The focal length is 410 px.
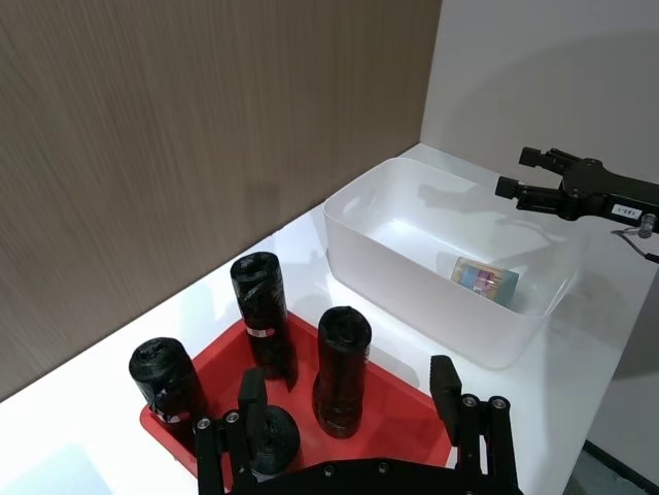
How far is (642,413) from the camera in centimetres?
82.0

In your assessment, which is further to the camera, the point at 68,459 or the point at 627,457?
the point at 627,457

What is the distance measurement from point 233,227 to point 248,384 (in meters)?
0.437

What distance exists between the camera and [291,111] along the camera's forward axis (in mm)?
575

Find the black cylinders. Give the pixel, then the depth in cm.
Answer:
(342,365), 32.4 cm

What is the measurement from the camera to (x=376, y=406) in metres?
0.424

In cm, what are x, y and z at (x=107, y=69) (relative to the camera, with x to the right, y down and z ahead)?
(-21.0, -16.2, 37.8)

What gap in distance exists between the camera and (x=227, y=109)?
0.493 metres

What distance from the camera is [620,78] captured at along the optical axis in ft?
1.998

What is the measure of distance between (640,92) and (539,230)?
0.935 ft

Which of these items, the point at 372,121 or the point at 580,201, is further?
the point at 372,121

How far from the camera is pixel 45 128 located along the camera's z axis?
0.361 metres

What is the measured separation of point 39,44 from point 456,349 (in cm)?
51.4

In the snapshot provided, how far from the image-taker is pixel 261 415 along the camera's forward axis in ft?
0.545

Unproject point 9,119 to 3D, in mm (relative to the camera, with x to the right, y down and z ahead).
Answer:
(-271, -104, 339)

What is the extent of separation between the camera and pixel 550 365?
0.483 metres

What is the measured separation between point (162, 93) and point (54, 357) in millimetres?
321

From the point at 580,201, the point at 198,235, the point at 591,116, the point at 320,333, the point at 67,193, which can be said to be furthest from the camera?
the point at 591,116
